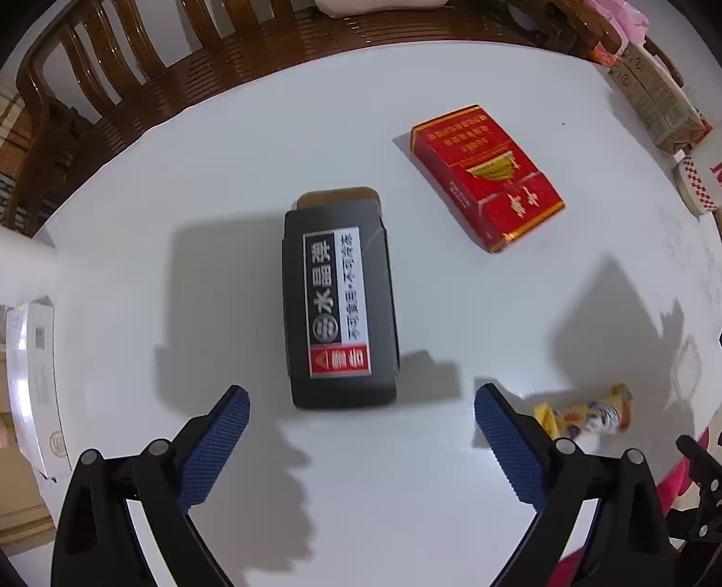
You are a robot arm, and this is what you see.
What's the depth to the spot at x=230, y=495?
0.137 metres.
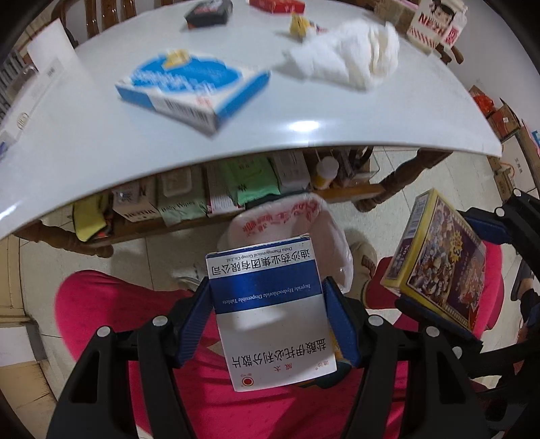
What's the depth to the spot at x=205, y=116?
0.097 metres.
